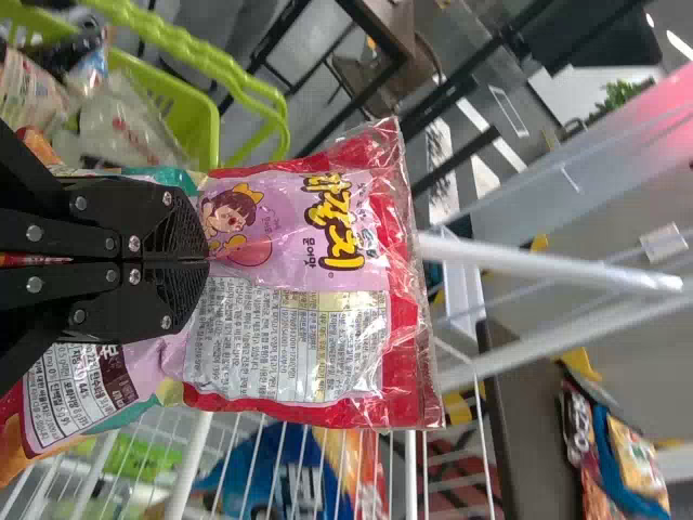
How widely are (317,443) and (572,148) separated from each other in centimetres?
204.3

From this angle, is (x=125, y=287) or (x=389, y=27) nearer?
(x=125, y=287)

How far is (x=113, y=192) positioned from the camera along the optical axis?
0.125 metres

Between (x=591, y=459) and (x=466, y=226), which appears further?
(x=466, y=226)

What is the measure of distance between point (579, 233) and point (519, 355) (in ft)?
5.109

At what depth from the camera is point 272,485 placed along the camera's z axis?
16.93 inches

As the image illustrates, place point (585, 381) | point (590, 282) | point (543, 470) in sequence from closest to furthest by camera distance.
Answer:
point (590, 282) → point (543, 470) → point (585, 381)

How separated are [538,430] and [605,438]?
24.6 centimetres

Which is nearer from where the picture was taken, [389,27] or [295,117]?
[389,27]

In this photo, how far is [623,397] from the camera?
1519mm

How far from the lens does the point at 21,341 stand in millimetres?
101

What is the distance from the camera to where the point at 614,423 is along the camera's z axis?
1.195 m

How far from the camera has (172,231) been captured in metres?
0.154

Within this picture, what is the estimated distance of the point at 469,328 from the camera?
1.657m

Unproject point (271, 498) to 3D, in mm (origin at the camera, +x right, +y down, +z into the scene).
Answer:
(-80, 242, 424)

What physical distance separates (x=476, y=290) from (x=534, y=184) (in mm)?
650

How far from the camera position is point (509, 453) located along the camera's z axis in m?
0.956

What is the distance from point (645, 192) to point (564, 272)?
1.600m

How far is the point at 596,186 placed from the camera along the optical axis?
1.805 meters

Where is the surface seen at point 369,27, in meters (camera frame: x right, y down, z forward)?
(0.051, -0.636, 1.171)

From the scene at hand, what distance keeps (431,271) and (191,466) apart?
7.144ft

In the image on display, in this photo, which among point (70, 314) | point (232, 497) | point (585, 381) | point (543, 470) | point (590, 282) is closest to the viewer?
point (70, 314)

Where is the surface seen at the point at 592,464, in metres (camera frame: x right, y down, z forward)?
(0.641, 0.550, 1.121)
